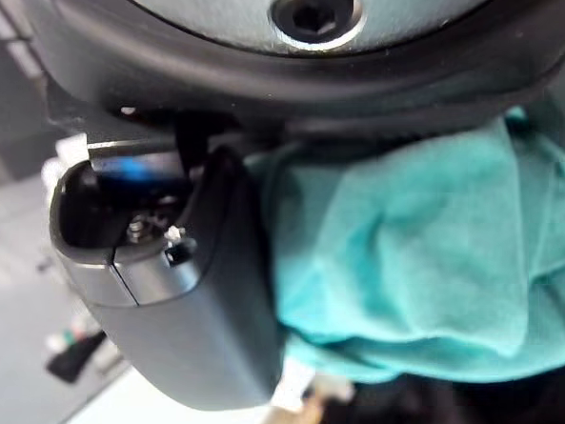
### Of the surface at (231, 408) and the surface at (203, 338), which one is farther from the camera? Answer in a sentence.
I think the surface at (231, 408).

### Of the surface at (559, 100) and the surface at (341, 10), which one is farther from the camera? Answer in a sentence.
I think the surface at (559, 100).

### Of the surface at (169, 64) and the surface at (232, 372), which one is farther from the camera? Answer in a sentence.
I think the surface at (232, 372).

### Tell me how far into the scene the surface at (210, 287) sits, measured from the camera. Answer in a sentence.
Its depth is about 6.2 centimeters.

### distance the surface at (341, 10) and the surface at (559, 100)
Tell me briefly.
Approximately 7.8 centimeters.

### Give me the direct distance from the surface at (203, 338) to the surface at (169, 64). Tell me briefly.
Approximately 5.7 centimeters.

